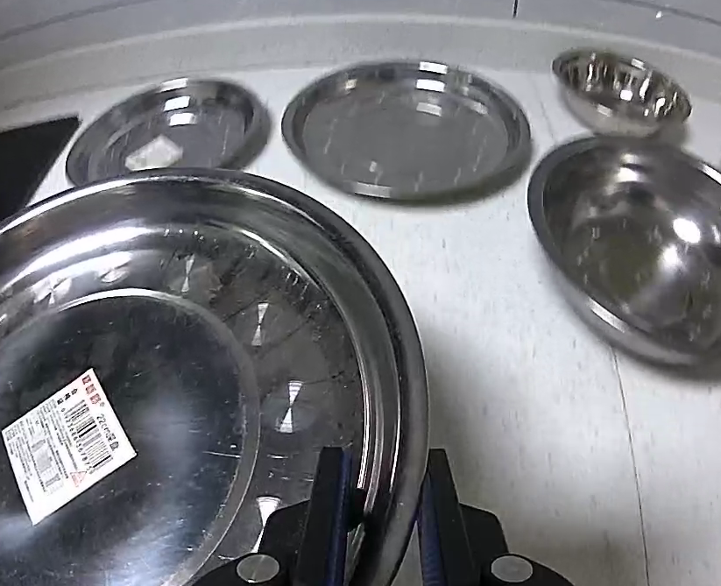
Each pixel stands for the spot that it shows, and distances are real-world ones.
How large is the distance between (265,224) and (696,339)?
0.825 feet

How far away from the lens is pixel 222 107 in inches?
16.81

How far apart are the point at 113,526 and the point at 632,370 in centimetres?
26.1

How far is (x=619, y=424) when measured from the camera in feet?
0.815

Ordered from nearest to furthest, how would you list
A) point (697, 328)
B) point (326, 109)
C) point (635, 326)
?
1. point (635, 326)
2. point (697, 328)
3. point (326, 109)

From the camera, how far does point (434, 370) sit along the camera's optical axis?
0.274m

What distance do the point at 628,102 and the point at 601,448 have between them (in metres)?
0.323

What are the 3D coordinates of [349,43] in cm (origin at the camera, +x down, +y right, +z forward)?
(-23.2, -1.1, 46.1)

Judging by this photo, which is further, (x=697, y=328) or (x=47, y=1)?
(x=47, y=1)

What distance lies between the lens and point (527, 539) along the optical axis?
0.217m

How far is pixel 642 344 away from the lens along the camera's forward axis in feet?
0.823

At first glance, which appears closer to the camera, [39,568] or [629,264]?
[39,568]

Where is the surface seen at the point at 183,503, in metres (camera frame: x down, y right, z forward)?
(0.056, -0.048, 0.130)

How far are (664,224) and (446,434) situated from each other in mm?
206

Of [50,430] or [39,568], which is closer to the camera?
[39,568]

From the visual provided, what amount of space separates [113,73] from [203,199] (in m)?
0.415

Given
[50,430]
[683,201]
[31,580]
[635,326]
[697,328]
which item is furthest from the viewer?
[683,201]

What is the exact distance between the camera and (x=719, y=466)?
228 millimetres

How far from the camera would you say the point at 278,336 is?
0.155m

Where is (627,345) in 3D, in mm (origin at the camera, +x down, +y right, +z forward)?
(26, 142, 259)

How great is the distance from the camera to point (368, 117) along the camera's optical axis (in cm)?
41.3

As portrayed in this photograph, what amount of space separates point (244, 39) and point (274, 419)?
0.430 meters

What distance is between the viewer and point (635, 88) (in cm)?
41.3
